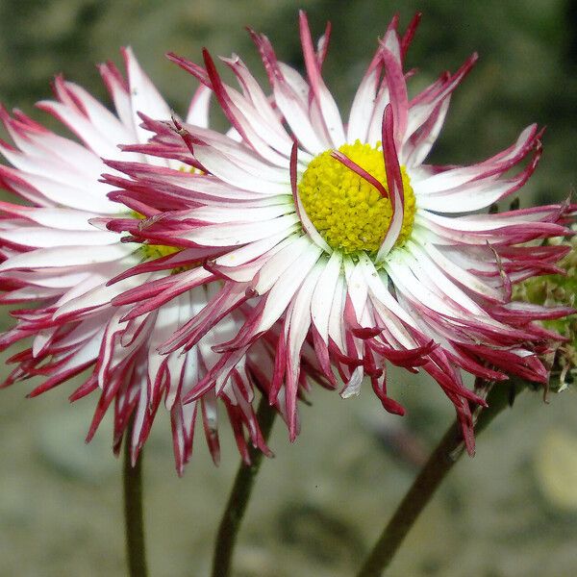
Input: check: width of the daisy with pink edges at (351, 228) < 20mm? Format: JSON
Output: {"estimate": false}
